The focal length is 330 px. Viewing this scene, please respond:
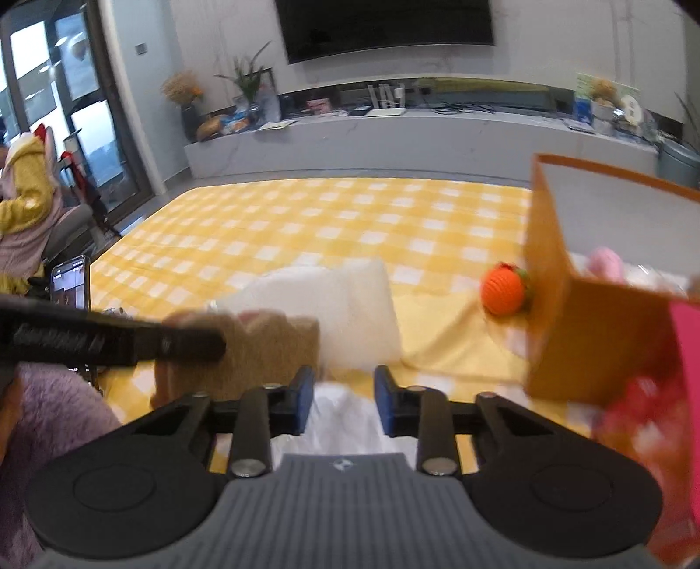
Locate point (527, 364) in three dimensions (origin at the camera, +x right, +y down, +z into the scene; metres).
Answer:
(0.139, 0.053, 0.222)

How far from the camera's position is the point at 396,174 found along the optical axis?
5.514 ft

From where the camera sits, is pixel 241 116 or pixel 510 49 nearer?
pixel 510 49

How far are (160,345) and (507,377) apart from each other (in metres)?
0.23

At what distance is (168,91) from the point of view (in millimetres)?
1845

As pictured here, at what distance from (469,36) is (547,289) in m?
1.66

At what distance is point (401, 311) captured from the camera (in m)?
0.31

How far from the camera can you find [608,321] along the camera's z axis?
0.14 metres

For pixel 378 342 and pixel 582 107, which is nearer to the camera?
pixel 378 342

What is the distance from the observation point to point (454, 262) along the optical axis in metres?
0.35

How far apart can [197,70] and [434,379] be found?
2810mm

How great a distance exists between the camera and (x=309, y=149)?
1.83 meters

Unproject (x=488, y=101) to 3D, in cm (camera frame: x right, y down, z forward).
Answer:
(77.8, -106.3, 145.1)

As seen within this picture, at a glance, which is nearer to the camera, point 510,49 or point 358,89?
point 510,49

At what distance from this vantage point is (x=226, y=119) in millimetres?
2045

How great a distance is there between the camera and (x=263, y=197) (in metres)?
0.59

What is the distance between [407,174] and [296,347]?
5.362ft

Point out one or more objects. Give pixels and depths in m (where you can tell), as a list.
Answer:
- phone [70, 284]: 0.270 m
- sponge [272, 346]: 0.197 m
- ball [503, 288]: 0.263 m
- box [582, 333]: 0.159 m
- white cloth [346, 410]
